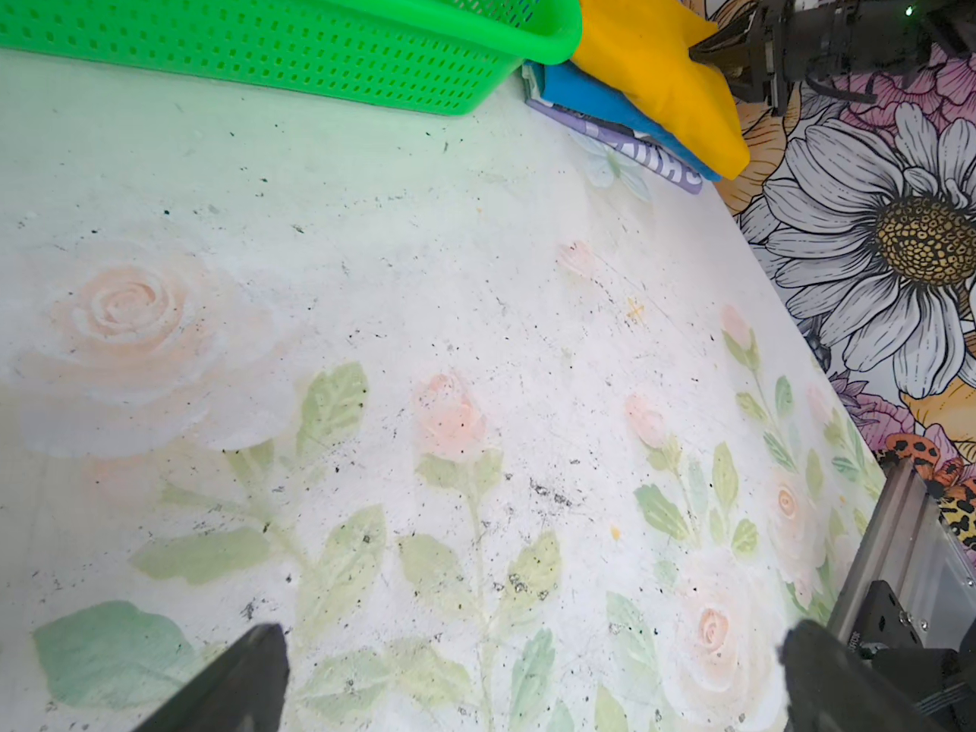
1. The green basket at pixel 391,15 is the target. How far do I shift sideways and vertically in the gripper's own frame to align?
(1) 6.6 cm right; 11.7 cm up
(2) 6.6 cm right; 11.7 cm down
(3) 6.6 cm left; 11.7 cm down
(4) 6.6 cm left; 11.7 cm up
4
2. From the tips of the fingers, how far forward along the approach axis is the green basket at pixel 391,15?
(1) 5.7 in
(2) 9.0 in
2
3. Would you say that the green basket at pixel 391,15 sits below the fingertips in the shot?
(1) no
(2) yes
1
